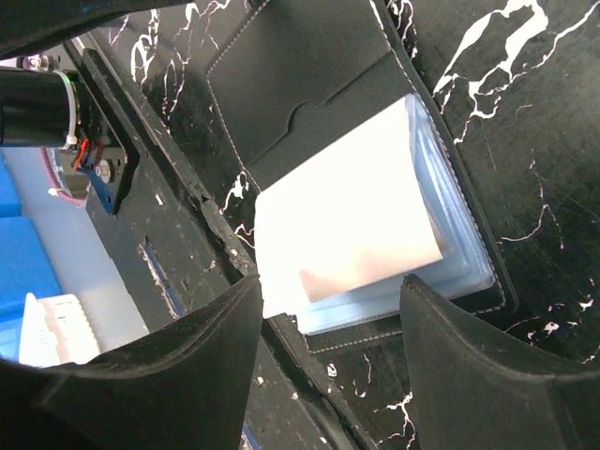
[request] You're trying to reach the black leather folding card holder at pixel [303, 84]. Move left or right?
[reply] left
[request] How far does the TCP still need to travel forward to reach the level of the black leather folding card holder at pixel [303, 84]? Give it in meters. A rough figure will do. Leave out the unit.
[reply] 0.09
